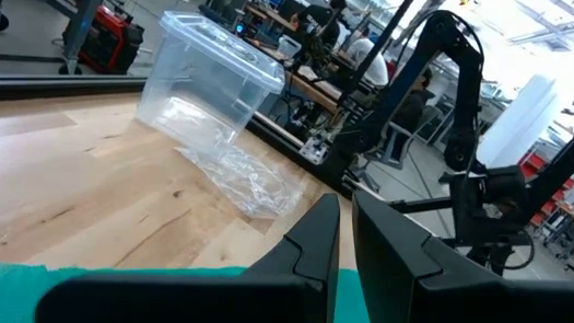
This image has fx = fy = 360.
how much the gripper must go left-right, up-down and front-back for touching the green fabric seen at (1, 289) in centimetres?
21 left, then 11 down, then 9 forward
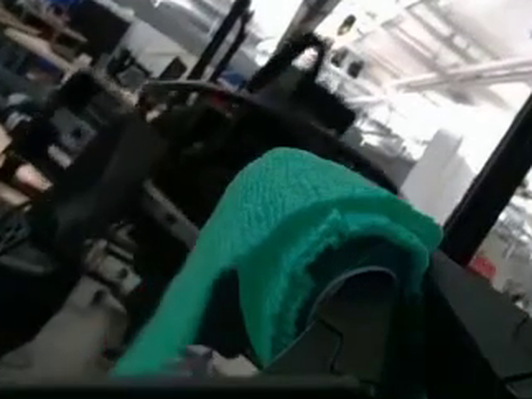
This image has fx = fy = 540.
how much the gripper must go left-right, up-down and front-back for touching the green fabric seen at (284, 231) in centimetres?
2 left, then 1 up, then 1 back
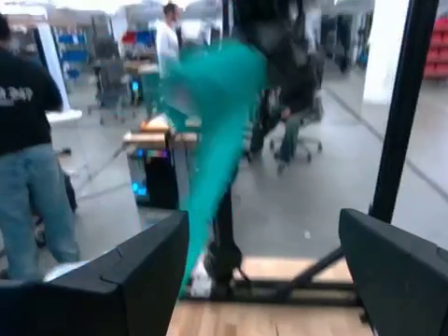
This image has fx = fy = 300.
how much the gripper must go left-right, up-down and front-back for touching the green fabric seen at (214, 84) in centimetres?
2 left, then 4 up, then 10 forward
